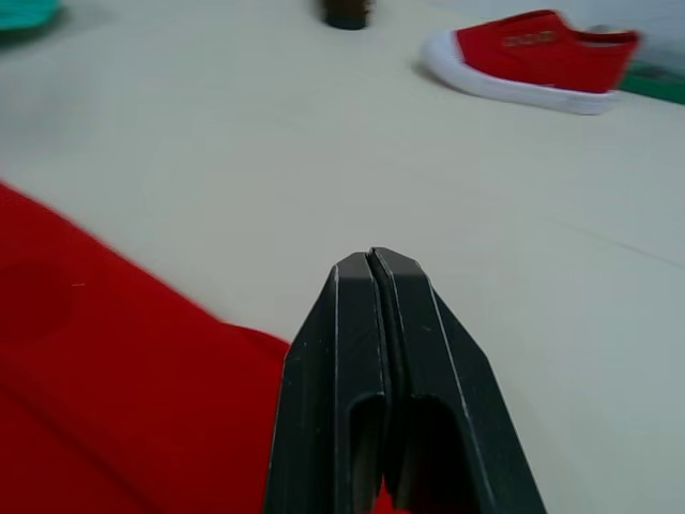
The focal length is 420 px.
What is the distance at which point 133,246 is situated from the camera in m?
0.225

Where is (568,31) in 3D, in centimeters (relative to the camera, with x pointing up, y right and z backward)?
(19.3, 19.6, -36.1)

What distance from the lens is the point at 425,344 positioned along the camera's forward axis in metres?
0.062

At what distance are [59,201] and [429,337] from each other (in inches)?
10.42

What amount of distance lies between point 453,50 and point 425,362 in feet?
1.345

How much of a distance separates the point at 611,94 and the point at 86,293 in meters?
0.457

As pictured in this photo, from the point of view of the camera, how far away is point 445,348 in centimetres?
6.3

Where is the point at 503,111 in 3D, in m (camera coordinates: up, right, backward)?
(0.138, 0.156, -0.407)

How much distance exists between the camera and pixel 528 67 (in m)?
0.383

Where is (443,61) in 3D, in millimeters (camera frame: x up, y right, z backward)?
(186, 97, -405)

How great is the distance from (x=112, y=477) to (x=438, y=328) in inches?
4.98

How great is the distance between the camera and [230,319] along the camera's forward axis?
19.0cm

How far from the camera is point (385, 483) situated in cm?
6.5

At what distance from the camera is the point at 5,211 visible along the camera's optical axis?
23.8 centimetres

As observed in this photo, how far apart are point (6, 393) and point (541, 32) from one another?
0.442 metres

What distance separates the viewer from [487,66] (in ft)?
1.289

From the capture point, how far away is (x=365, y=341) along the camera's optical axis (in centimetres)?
6.2
